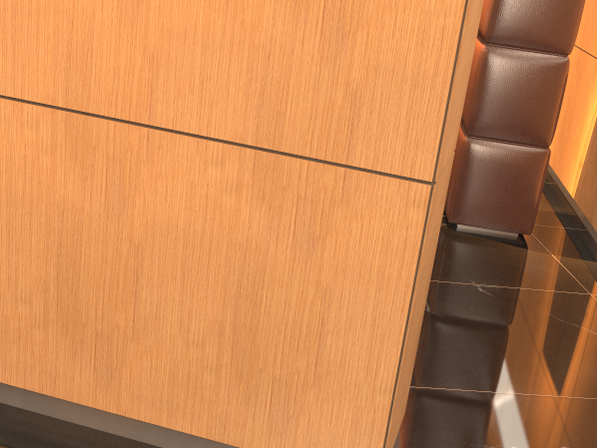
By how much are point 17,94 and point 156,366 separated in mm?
800

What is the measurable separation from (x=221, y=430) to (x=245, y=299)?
39 centimetres

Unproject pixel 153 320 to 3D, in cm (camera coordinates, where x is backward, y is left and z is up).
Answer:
(-236, 38, -26)

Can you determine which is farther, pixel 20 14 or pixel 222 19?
pixel 20 14

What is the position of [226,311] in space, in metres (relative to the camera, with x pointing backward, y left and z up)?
(-2.30, 0.19, -0.23)

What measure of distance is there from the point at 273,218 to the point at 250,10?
19.7 inches

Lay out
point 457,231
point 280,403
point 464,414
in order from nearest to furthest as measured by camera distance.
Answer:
point 280,403 → point 464,414 → point 457,231

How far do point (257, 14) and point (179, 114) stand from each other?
1.04 ft

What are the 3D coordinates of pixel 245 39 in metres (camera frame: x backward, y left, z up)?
(-2.08, 0.12, 0.43)

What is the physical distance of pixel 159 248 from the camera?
230 centimetres

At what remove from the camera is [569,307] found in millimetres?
3944

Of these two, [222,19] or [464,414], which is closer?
[222,19]

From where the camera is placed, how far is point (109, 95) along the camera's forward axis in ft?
7.27

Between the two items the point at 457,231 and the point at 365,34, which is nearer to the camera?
the point at 365,34

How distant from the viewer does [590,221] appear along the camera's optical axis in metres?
4.90

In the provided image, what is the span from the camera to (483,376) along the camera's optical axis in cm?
320

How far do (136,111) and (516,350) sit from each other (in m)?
1.93

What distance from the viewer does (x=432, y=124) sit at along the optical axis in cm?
201

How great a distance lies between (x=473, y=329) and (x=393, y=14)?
1.92m

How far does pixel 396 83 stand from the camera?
2.01 metres

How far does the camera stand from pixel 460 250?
4.48 meters

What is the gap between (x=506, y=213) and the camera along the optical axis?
15.5 ft

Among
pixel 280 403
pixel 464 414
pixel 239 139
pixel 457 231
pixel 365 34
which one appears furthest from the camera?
pixel 457 231
